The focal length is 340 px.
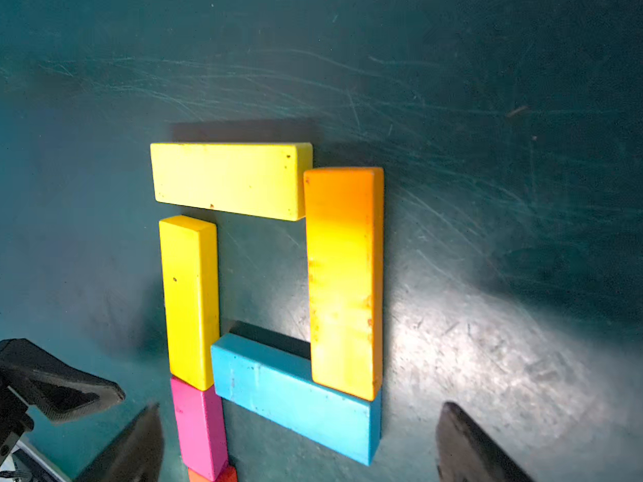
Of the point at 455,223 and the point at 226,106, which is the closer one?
the point at 455,223

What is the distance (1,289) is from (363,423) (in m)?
0.422

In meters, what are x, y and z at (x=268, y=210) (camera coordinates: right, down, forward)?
(-0.023, -0.012, 0.146)

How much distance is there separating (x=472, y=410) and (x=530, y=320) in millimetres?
41

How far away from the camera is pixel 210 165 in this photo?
0.509ft

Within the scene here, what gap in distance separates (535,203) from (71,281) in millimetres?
317

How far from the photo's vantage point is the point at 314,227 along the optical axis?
138 mm

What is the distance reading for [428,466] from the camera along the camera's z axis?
0.154 meters

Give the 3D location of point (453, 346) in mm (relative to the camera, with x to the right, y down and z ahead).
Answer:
(50, 38, 138)

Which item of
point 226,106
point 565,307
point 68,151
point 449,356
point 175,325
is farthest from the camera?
point 68,151

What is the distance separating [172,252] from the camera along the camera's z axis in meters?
0.182

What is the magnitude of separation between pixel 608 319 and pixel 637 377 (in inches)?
0.72

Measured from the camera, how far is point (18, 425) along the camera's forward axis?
0.210m

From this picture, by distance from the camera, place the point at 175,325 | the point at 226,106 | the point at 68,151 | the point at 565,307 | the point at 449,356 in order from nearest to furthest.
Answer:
1. the point at 565,307
2. the point at 449,356
3. the point at 226,106
4. the point at 175,325
5. the point at 68,151

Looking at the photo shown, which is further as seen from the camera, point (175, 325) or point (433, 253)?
point (175, 325)

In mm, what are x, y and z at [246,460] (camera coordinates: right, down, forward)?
(-48, 129, 213)

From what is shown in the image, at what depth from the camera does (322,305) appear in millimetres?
144

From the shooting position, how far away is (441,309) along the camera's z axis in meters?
0.136

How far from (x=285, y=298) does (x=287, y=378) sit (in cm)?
3.5

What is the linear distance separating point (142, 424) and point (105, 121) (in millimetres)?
189

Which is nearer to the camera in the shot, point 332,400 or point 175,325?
point 332,400

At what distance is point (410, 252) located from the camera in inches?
5.41

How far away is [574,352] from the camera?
120 millimetres
